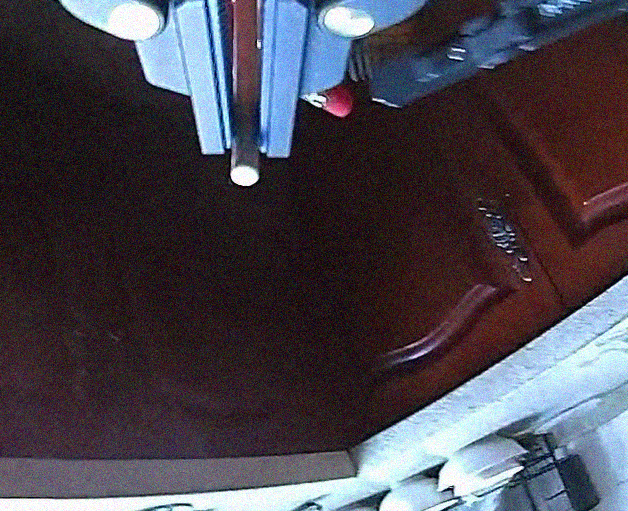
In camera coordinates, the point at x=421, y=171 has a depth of 0.906 m.
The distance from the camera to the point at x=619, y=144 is 0.687 m.
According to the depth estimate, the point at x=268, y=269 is 0.992 m from the camera.
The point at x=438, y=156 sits 0.887 m from the camera.
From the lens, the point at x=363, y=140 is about 1.003 m away.
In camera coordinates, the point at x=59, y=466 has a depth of 0.523 m.
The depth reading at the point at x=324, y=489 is 0.836 m.
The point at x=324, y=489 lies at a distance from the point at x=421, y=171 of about 0.510 m.
